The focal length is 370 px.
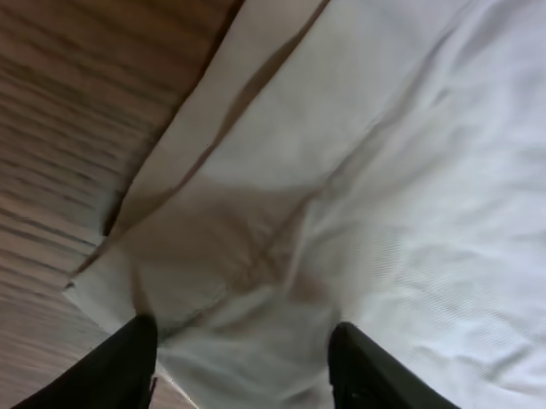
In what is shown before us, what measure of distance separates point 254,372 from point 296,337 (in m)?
0.02

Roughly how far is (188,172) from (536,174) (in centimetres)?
10.4

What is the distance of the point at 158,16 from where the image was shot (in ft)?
0.29

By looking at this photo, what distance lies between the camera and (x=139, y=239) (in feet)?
0.38

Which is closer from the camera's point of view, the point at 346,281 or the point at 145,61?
the point at 145,61

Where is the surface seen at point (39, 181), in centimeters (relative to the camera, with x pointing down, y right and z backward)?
(-0.7, -6.9, -10.4)

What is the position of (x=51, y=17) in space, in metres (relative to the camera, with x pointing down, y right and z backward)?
(-0.046, -0.055, -0.087)

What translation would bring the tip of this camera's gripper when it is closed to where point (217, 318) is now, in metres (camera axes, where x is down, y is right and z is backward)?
(0.006, -0.011, -0.032)

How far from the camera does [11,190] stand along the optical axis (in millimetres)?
104

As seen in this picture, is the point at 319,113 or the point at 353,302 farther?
the point at 353,302

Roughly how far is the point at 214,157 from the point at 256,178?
0.046 ft

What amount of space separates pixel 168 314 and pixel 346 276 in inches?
2.43

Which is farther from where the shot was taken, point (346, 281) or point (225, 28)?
point (346, 281)

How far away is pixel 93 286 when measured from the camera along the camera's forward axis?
0.12 meters

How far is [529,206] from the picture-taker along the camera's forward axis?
0.396ft

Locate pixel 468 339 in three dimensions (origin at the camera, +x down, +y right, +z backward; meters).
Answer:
(0.050, 0.072, -0.142)

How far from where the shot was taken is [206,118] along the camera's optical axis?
0.10m

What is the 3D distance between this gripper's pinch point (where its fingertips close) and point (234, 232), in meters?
0.03

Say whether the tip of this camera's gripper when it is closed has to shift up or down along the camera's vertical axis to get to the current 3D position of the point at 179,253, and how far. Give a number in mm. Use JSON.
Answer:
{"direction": "up", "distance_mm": 18}

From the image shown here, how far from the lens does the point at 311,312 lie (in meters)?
0.13

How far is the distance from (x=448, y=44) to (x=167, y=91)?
0.07 m

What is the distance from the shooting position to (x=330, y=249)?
121 mm

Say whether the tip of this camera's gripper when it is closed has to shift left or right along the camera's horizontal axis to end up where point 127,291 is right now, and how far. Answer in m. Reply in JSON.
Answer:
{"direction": "left", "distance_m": 0.041}

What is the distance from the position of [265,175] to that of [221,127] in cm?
1.9

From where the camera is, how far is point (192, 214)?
113mm
